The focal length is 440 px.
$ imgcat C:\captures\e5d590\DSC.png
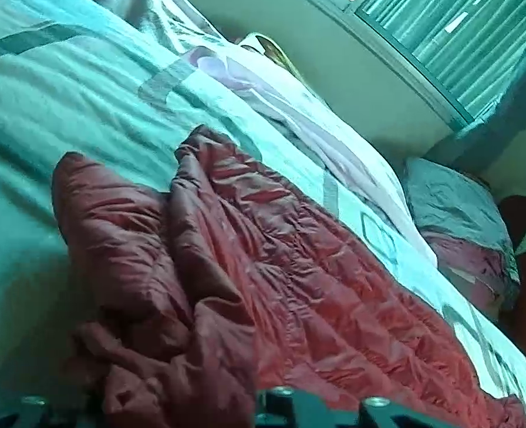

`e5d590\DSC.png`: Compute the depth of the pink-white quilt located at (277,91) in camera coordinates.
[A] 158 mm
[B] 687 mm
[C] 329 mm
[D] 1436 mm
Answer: B
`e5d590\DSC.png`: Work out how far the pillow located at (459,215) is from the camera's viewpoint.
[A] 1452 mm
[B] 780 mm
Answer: A
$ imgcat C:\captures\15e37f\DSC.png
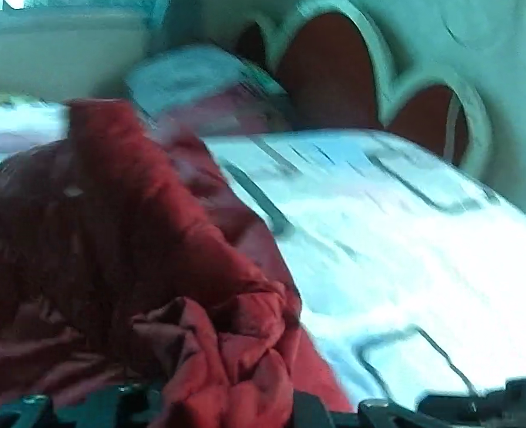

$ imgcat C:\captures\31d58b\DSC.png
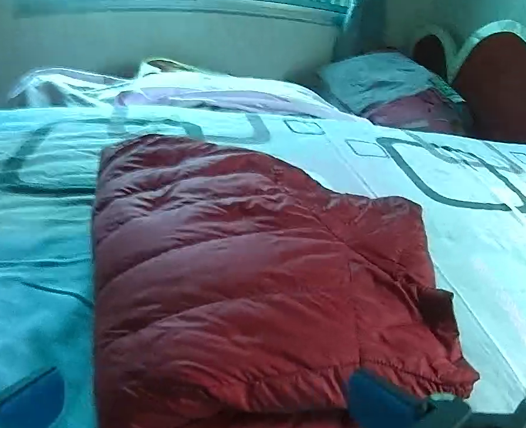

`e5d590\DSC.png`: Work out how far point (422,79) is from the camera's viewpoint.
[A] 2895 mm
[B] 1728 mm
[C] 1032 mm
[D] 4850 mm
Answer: B
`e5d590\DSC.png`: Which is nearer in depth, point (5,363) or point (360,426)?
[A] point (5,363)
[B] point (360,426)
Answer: B
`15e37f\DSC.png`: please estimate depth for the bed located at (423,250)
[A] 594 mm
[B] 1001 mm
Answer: A
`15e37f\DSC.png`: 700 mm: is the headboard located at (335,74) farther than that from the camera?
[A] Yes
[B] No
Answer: A
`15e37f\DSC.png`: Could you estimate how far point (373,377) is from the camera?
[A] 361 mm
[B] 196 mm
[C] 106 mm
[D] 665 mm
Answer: A
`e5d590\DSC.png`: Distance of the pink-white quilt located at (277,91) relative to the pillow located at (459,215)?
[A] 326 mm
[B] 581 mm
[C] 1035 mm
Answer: C
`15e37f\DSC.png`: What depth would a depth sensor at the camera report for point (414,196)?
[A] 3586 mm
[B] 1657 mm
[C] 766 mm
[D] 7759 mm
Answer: C
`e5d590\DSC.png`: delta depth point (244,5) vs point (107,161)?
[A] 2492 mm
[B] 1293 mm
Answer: B
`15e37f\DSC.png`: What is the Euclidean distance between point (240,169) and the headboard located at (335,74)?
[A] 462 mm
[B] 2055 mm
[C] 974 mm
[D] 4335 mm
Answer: C
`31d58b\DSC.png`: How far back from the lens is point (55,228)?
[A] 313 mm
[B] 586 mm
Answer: A
